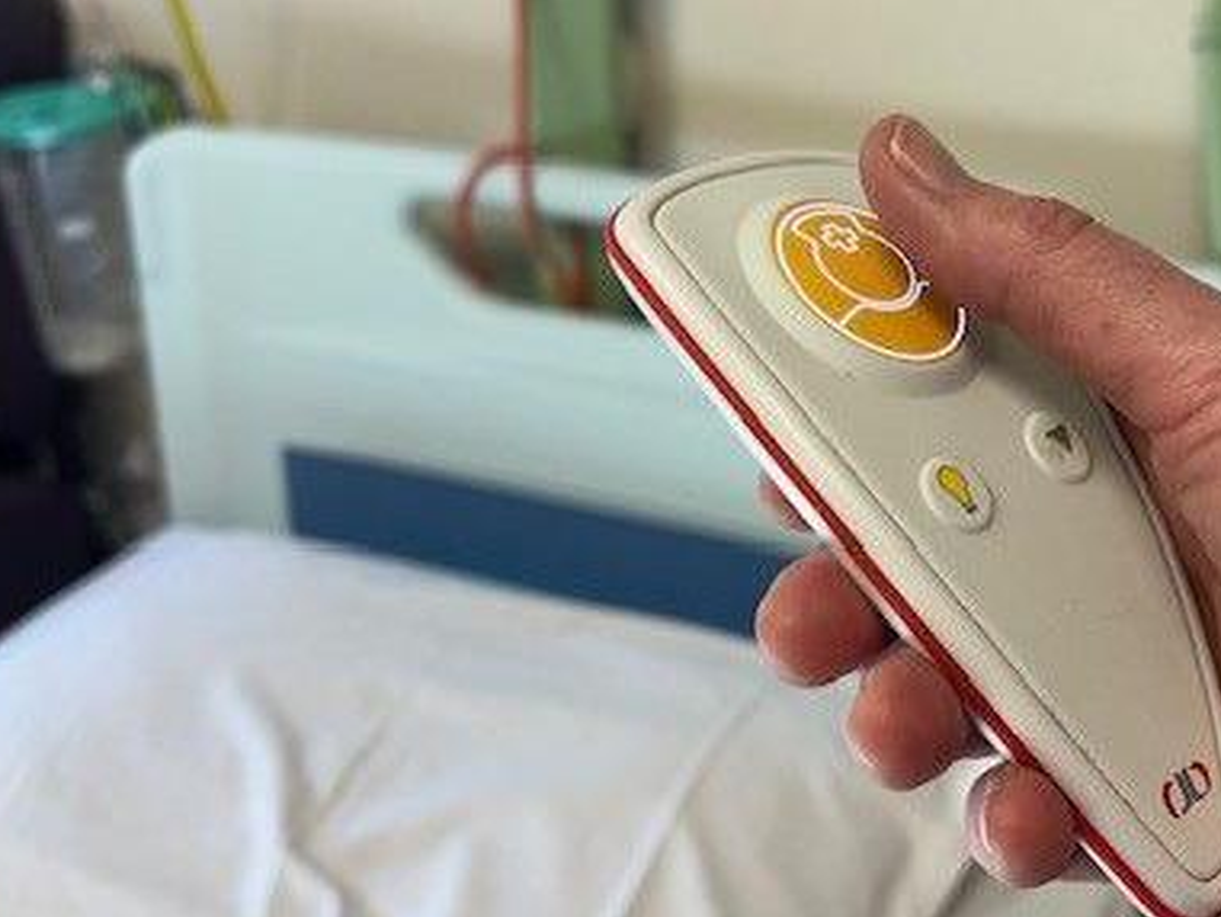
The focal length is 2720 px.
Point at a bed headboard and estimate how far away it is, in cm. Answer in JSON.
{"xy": [424, 386], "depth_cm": 185.2}
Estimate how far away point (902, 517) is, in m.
1.164
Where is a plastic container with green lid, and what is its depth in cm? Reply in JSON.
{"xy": [72, 206], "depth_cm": 206.2}
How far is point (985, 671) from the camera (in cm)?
116.5
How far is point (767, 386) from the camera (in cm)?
115.6
